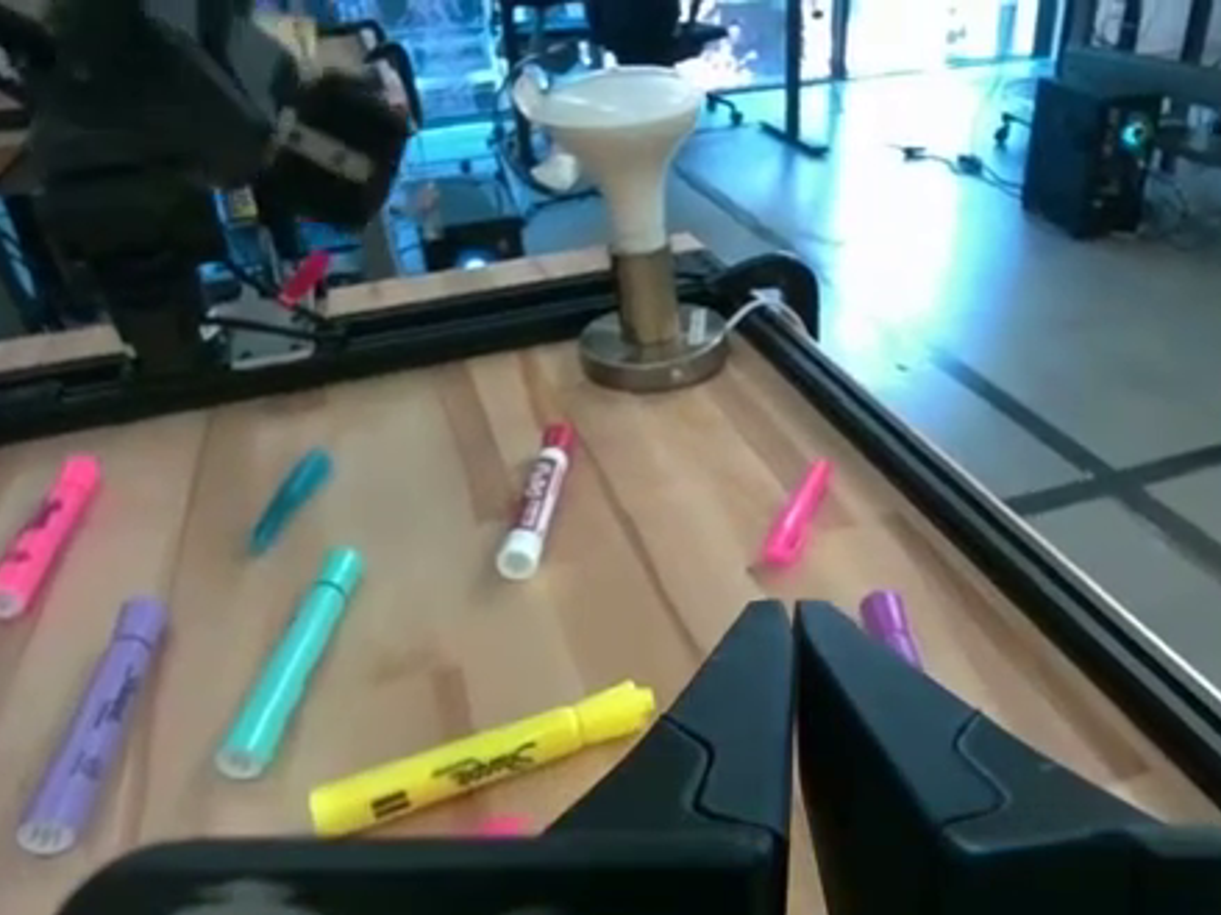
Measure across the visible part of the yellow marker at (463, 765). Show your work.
Actual span ≈ 12.0 cm
Endpoints: (311, 818), (653, 701)
Span in pixels = √((653 - 311)² + (818 - 701)²) = 361 px
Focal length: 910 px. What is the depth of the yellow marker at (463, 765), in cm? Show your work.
Distance = focal length · actual span / span in pixels = 910 · 12.0 / 361 = 30.2 cm
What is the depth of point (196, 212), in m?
0.52
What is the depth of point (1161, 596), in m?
1.66
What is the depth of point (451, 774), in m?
0.31
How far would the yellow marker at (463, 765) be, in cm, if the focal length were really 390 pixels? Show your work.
Distance = focal length · actual span / span in pixels = 390 · 12.0 / 361 = 13.0 cm
